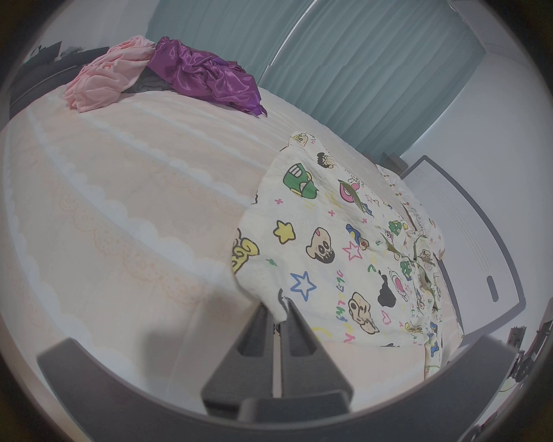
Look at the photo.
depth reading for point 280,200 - 14.8 cm.
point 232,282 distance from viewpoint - 9.1 cm.
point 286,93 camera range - 110.4 cm.
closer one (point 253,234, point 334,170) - Point 253,234.
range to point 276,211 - 13.8 cm.
